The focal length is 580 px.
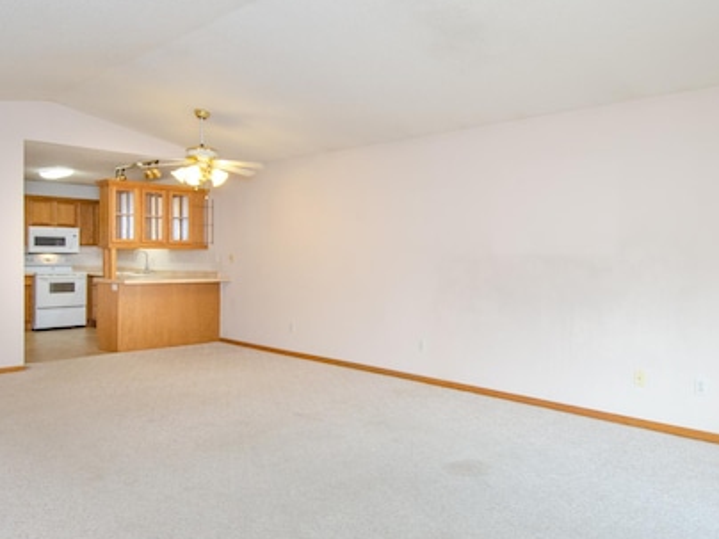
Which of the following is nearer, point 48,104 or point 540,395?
point 540,395

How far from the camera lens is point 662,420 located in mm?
4255

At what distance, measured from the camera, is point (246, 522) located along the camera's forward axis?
2.74 metres

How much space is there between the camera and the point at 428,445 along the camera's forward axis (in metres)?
3.86

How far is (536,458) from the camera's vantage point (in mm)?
3653

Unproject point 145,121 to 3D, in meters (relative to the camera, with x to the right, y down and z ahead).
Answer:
(-2.41, -1.66, 6.48)

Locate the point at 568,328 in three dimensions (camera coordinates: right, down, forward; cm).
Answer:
(169, 47, 473)

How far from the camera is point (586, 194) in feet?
15.1

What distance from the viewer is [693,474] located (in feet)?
11.2

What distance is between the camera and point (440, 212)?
18.4ft

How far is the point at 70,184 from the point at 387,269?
6.37m

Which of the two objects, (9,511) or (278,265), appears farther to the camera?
(278,265)

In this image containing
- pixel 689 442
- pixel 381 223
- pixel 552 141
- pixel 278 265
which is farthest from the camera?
pixel 278 265

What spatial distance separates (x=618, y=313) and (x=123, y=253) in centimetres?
800

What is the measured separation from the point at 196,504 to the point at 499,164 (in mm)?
3674

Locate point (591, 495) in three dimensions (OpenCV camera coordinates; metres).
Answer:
(1.21, 1.18, 3.09)

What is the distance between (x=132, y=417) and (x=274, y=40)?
9.75ft

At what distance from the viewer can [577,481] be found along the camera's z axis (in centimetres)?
329

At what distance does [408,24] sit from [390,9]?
19cm

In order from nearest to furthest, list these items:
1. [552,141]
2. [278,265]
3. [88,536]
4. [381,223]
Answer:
1. [88,536]
2. [552,141]
3. [381,223]
4. [278,265]

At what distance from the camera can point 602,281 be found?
454 centimetres

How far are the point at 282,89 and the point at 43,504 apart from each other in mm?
3517
